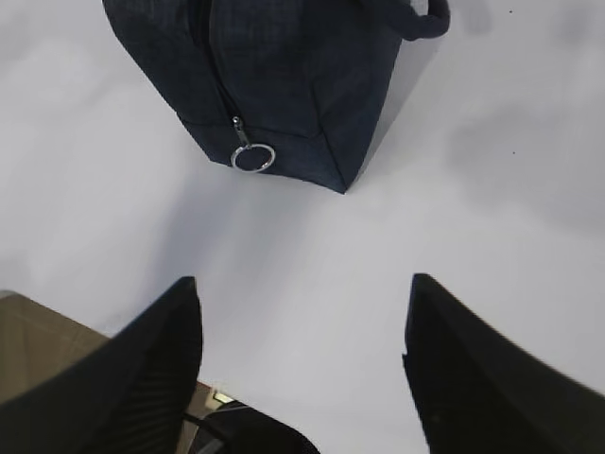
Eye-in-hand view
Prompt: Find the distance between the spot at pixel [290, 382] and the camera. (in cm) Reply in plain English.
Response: From where the picture was taken, the spot at pixel [290, 382] is about 32.3 cm away.

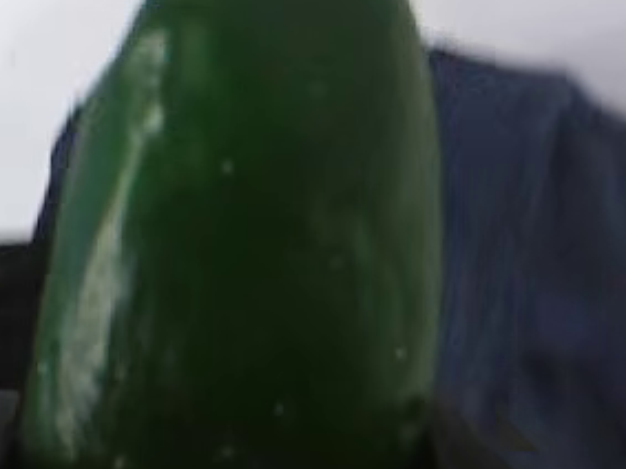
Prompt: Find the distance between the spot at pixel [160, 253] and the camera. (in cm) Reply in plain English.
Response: From where the picture was taken, the spot at pixel [160, 253] is about 9.2 cm away.

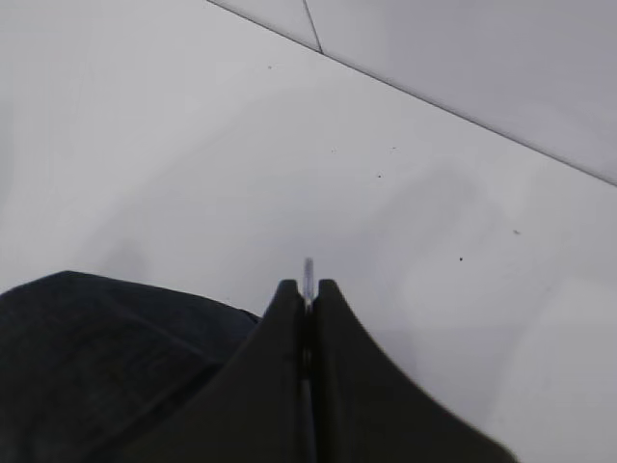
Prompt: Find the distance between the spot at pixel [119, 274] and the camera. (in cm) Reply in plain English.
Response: From where the picture was taken, the spot at pixel [119, 274] is about 34.1 cm away.

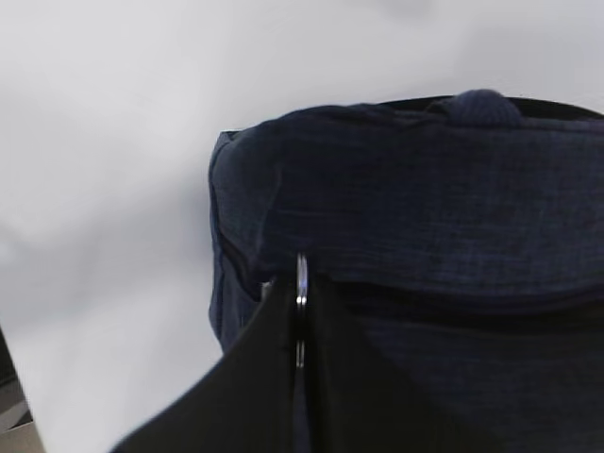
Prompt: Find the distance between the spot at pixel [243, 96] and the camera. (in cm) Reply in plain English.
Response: From where the picture was taken, the spot at pixel [243, 96] is about 31.1 cm away.

